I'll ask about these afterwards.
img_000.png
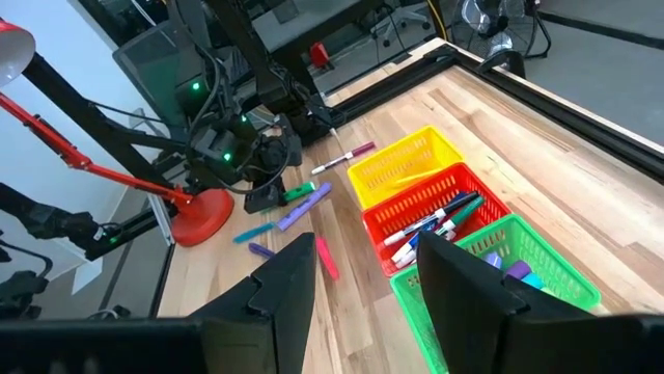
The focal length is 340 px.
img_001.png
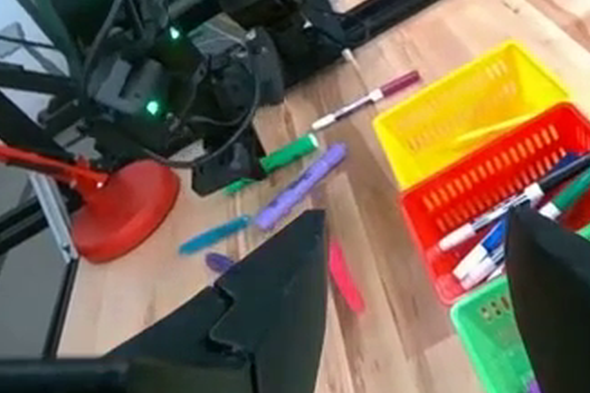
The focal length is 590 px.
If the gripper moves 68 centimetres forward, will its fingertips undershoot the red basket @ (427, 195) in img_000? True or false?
False.
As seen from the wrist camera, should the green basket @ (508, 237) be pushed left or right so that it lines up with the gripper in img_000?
left
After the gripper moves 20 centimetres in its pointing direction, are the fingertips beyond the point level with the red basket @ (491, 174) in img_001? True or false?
False.
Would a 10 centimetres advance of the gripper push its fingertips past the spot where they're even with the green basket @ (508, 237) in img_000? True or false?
False.
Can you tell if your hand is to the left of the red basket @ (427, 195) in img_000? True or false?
True.
